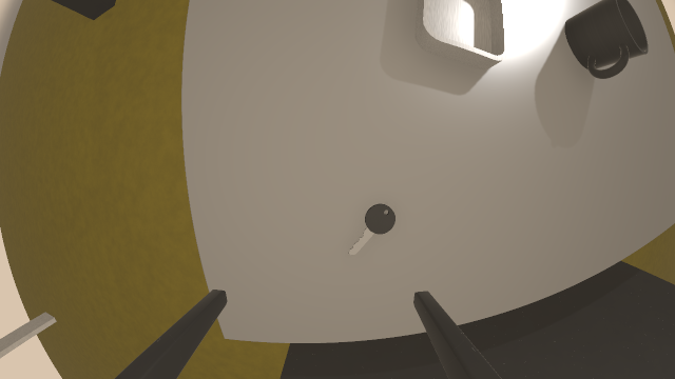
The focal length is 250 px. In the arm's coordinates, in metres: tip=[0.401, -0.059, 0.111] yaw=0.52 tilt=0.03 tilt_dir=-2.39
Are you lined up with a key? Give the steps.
Key: pixel (374, 224)
Where the gripper would land: (328, 243)
Error right in the image ≈ 0.037 m
Error up in the image ≈ 0.016 m
Image right, in the arm's axes = (cos(yaw), sin(yaw)) = (cos(0.52), sin(0.52)) = (0.868, 0.497)
Image up, in the arm's axes = (-sin(yaw), cos(yaw)) = (-0.497, 0.868)
Move = error right × image right + error up × image up = 0.037 × (0.868, 0.497) + 0.016 × (-0.497, 0.868) = (0.024, 0.032) m
Goal = tip + move = (0.401, -0.059) + (0.024, 0.032) = (0.425, -0.027) m
Length of the move = √(0.024² + 0.032²) = 0.040 m
Lined up (within 0.02 m)? 0.040 ≥ 0.02, so no
